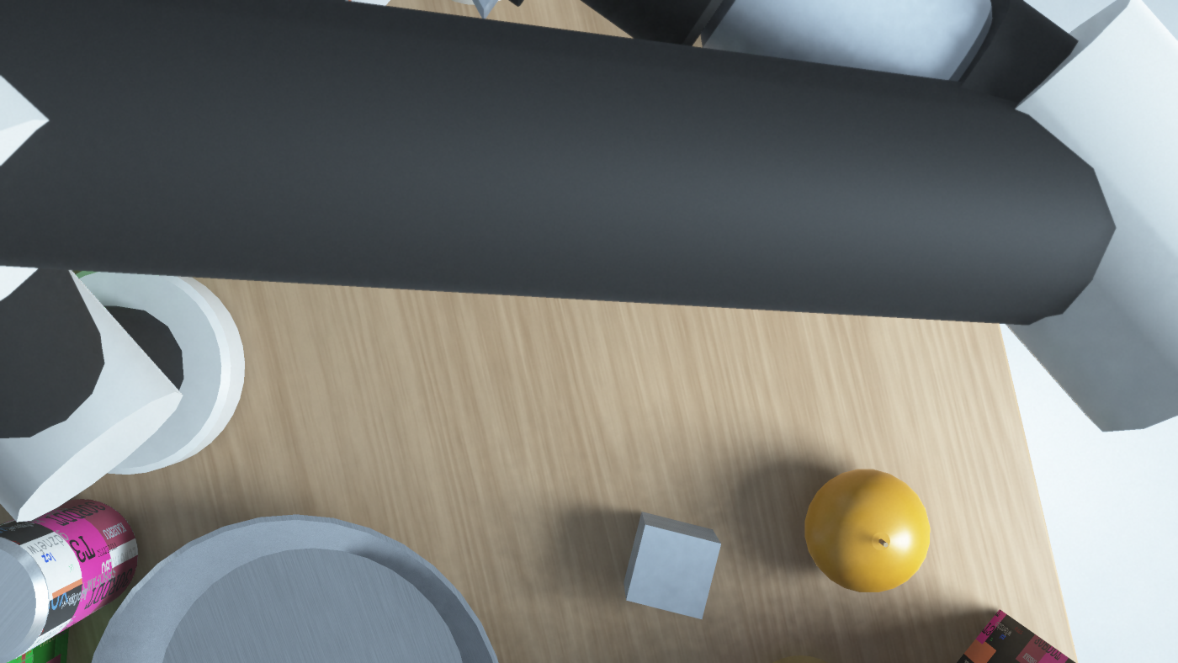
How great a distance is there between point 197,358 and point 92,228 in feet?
1.367

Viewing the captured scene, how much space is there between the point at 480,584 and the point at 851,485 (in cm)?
22.7

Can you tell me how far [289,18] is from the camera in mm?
260

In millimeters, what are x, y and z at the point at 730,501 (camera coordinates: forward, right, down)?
(688, 85, 101)

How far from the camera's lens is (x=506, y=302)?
68.6cm

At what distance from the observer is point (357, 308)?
27.03 inches

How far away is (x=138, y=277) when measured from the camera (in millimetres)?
651

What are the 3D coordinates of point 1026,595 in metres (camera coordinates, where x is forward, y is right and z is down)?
(0.688, 0.262, 0.158)

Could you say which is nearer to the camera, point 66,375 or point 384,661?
point 66,375

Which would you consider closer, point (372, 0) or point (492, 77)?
point (492, 77)

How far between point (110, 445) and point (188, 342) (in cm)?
12.1

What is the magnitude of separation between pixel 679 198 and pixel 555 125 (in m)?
0.036

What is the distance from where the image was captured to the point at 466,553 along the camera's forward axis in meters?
0.688

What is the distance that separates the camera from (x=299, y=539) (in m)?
0.670

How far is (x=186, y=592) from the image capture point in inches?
26.50

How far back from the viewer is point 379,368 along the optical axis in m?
0.687

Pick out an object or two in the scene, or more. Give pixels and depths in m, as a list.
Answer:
- cube (671, 565): 0.644 m

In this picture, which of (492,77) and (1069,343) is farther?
(1069,343)
